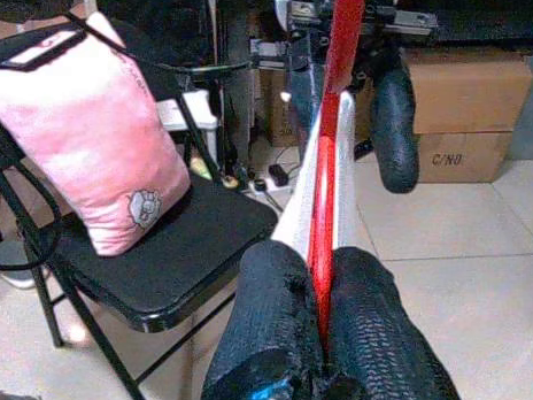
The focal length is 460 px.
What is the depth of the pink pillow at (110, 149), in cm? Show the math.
Real size ≈ 31.4 cm
Edges: (46, 63), (160, 217)
Size in pixels = sqrt((160 - 46)^2 + (217 - 63)^2) = 192 px
Distance from the camera = focal length * real size / size in pixels = 460 * 31.4 / 192 = 75.2 cm
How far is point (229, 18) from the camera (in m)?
1.281
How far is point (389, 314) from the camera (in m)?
0.070
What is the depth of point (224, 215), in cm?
91.8
